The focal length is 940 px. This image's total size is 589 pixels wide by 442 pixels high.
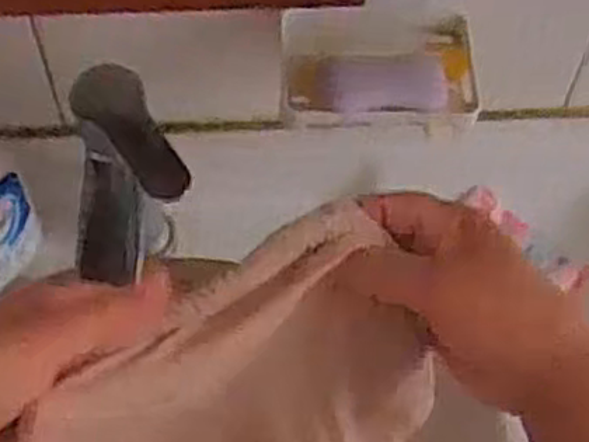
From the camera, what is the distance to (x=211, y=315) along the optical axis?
40.8 cm

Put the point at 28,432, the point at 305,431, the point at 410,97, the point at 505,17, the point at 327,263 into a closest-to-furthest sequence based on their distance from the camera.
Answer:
the point at 28,432, the point at 327,263, the point at 305,431, the point at 410,97, the point at 505,17

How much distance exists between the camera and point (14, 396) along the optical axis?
361 millimetres

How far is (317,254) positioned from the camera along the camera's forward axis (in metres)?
0.429

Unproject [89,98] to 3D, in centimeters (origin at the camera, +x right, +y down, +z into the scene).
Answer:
(-13.0, -7.7, 59.8)

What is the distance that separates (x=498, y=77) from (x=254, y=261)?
362mm

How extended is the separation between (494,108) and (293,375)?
34.0 centimetres

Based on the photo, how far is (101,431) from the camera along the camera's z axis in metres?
0.400

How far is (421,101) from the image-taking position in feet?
2.016

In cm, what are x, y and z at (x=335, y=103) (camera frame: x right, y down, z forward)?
(2.7, -7.6, 61.5)

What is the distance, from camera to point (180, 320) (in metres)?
0.401

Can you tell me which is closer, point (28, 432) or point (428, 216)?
point (28, 432)

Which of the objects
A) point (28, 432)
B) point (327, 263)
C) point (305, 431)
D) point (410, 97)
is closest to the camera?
point (28, 432)

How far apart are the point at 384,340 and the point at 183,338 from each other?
0.380 ft

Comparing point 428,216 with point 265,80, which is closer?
point 428,216

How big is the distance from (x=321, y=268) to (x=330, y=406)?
0.326 feet

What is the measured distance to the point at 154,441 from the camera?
1.405ft

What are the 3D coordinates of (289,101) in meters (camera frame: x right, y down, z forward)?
(-0.003, -0.078, 0.622)

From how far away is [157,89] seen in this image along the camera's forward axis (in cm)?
64.6

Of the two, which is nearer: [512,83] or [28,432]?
[28,432]

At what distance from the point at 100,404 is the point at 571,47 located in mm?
475

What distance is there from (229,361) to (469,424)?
0.268 m

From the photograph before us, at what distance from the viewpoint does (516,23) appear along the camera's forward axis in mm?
687
